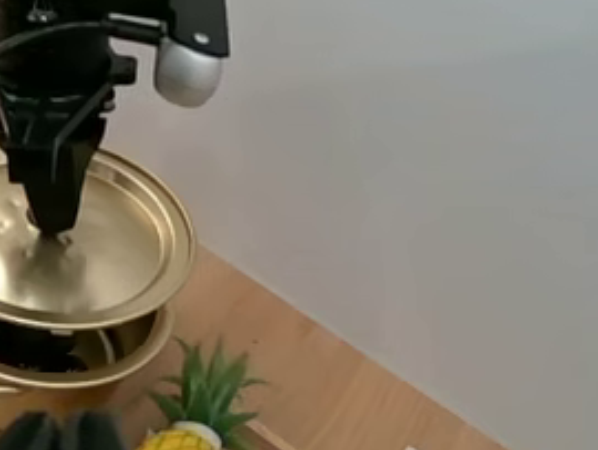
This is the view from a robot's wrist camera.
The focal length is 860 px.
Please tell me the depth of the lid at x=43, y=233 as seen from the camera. approximately 46.7 cm
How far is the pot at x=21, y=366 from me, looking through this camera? approximately 43.9 cm
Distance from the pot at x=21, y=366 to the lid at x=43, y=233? approximately 7.6 cm
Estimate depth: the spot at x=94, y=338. approximately 46.2 cm
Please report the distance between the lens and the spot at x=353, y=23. approximately 56.7 cm
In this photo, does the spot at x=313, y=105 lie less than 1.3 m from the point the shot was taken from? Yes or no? yes
